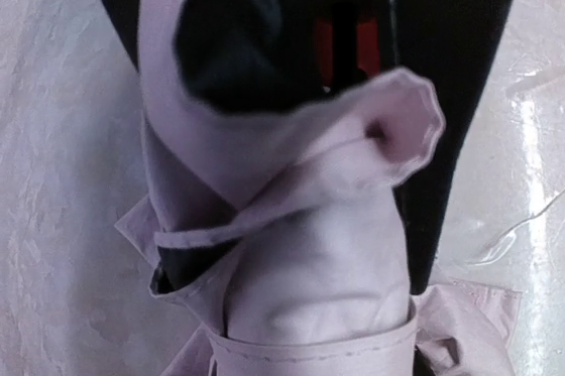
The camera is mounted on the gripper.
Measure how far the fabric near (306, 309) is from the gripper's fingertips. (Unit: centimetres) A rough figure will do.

The fabric near (306, 309) sits 5 cm from the gripper's fingertips.

